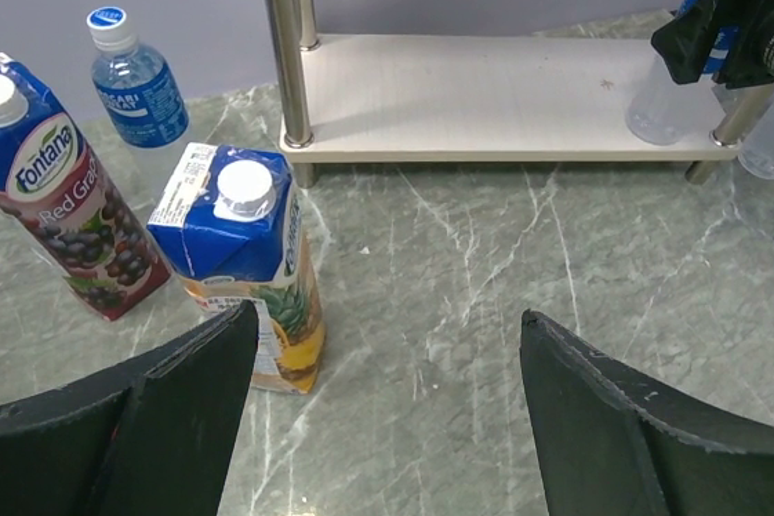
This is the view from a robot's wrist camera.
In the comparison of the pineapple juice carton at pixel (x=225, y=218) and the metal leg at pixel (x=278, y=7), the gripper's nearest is the pineapple juice carton.
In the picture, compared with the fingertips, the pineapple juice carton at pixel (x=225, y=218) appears higher.
